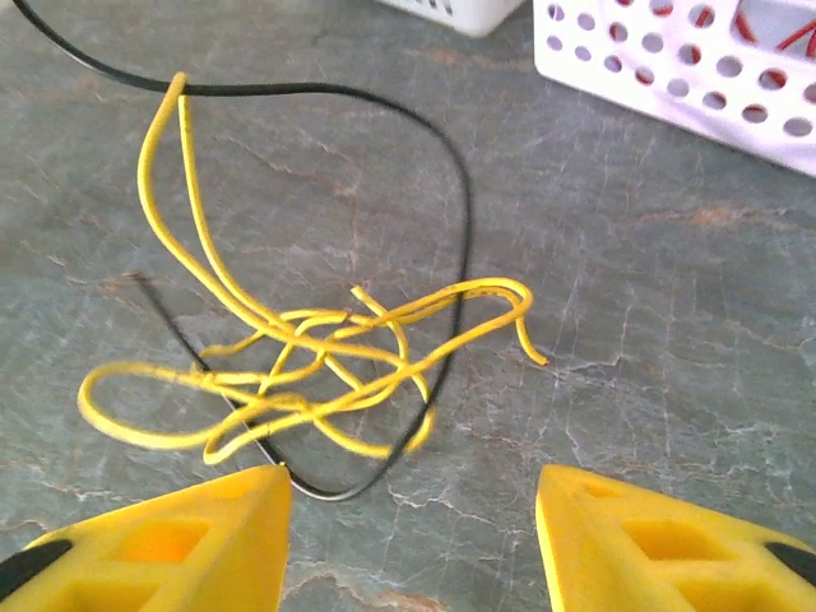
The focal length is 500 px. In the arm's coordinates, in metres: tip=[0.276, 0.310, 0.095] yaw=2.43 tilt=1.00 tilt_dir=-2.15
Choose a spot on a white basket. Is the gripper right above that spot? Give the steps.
White basket: at (641, 54)
Where the gripper would land: (463, 533)
Gap right in the picture ≈ 0.085 m
Gap up in the picture ≈ 0.170 m
Picture right, in the arm's axes = (cos(yaw), sin(yaw)) = (cos(2.43), sin(2.43)) = (-0.757, 0.653)
Picture up, in the arm's axes = (-sin(yaw), cos(yaw)) = (-0.653, -0.757)
Move = gap right * picture right + gap up * picture up = 0.085 * (-0.757, 0.653) + 0.170 * (-0.653, -0.757) = (-0.175, -0.073) m
Goal = tip + move = (0.276, 0.310) + (-0.175, -0.073) = (0.101, 0.237) m
Length of the move = sqrt((-0.175)^2 + (-0.073)^2) = 0.190 m
Lined up (within 0.02 m)? 0.190 >= 0.02, so no
